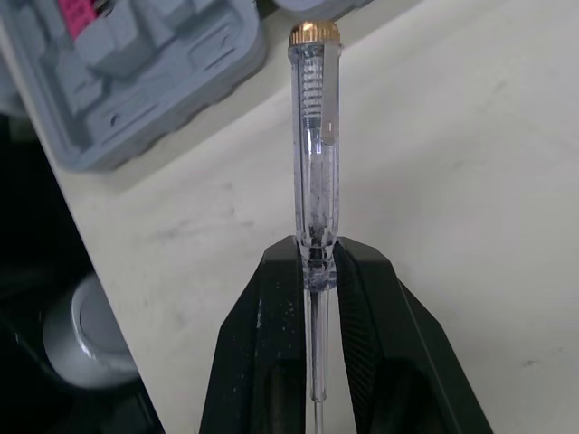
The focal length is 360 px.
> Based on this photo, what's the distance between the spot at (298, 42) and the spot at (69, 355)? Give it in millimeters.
roughly 272 mm
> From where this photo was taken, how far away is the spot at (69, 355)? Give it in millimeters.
roughly 252 mm
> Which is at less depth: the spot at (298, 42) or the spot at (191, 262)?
the spot at (298, 42)
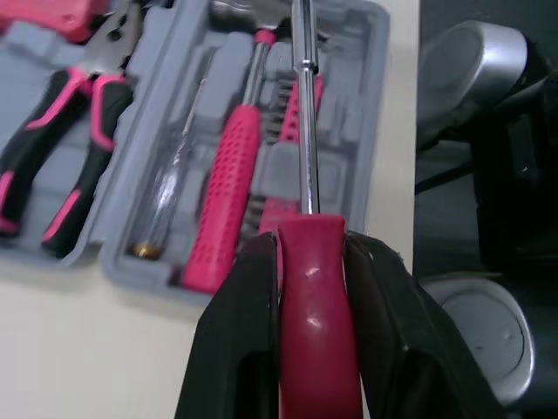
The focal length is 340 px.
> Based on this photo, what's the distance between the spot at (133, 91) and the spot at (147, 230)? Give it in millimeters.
roughly 86 mm
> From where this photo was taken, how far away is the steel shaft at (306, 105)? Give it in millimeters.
roughly 114 mm
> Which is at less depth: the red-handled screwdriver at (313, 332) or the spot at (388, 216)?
the red-handled screwdriver at (313, 332)
